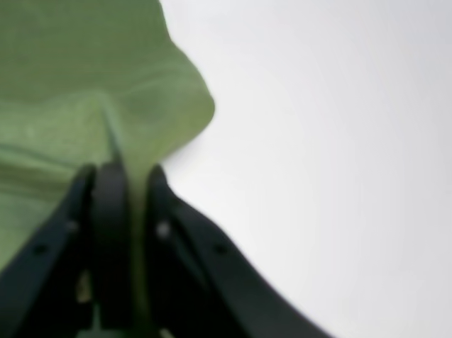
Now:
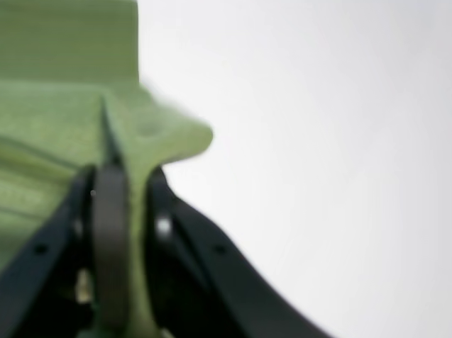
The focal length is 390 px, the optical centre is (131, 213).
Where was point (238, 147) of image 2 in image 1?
[288, 163]
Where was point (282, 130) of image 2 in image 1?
[351, 134]
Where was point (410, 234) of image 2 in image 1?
out of view
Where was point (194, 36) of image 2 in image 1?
[222, 21]
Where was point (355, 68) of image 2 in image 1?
out of view
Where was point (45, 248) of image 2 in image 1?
on the gripper
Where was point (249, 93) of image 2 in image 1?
[301, 89]
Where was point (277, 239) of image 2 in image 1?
[349, 285]
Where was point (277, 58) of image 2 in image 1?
[339, 36]
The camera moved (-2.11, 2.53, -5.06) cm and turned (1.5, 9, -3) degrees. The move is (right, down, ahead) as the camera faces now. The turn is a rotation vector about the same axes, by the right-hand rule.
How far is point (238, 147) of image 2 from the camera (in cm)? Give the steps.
Match in image 1: (288, 163)
Lens distortion: small
Corrected for the turn = (288, 163) rotated by (-1.5, -9, 3) degrees = (222, 182)
Parallax in y = 182 - 147 = 35 px
Pixels from centre = 182 - 213 = -31 px
Depth = (focal length · move down - pixels from centre · move ahead) / parallax = (390 · 2.53 - (-31) · (-5.06)) / 35 = (986.7 - 156.86) / 35 = 829.84 / 35 = 23.7 cm
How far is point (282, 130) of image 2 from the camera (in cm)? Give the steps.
Match in image 1: (351, 134)
Lens distortion: small
Corrected for the turn = (351, 134) rotated by (-1.5, -9, 3) degrees = (279, 159)
Parallax in y = 159 - 130 = 29 px
Pixels from centre = 159 - 213 = -54 px
Depth = (focal length · move down - pixels from centre · move ahead) / parallax = (390 · 2.53 - (-54) · (-5.06)) / 29 = (986.7 - 273.24) / 29 = 713.46 / 29 = 24.6 cm
